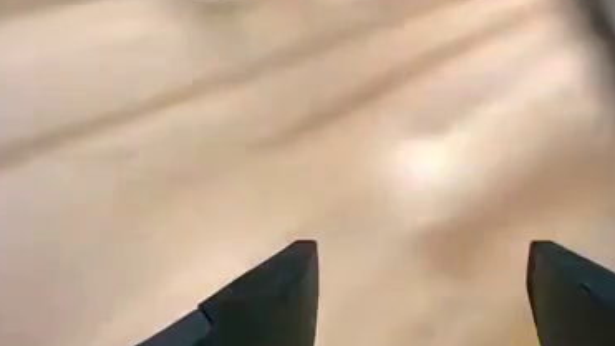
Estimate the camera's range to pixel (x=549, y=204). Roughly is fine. 45 cm.
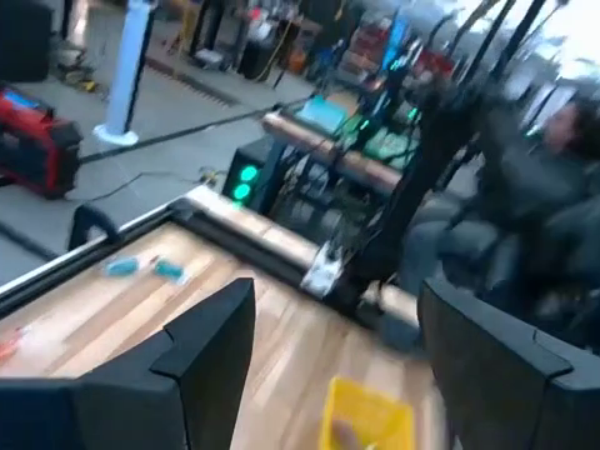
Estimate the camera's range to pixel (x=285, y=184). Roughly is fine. 274 cm.
